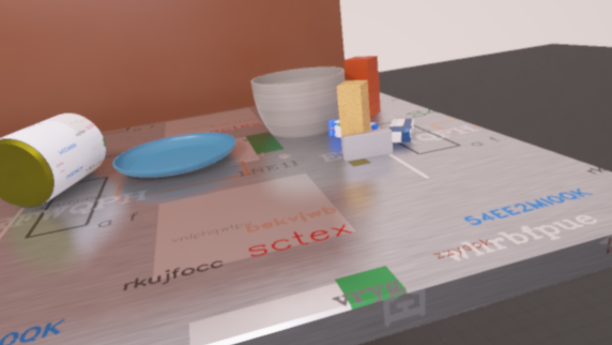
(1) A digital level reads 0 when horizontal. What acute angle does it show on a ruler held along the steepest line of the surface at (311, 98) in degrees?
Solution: Around 86°.
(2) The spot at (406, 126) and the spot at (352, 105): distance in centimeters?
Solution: Around 8.4 cm.
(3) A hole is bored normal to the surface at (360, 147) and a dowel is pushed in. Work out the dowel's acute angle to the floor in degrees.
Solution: Around 0°.
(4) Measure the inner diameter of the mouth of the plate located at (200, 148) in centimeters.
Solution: Around 14.0 cm.
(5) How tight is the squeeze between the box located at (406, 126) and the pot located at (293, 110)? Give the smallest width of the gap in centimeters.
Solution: Around 7.1 cm.
